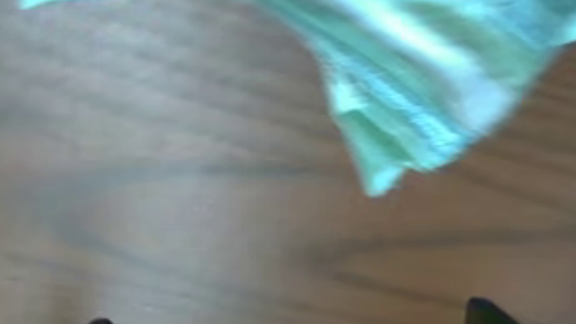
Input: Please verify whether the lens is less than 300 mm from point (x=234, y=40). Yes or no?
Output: Yes
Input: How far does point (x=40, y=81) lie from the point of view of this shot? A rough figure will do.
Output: 161 mm
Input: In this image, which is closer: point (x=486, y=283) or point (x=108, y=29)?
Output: Point (x=108, y=29)
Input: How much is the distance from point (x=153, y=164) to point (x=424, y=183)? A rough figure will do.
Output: 85 mm
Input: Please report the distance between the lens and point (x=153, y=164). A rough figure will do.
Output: 185 mm
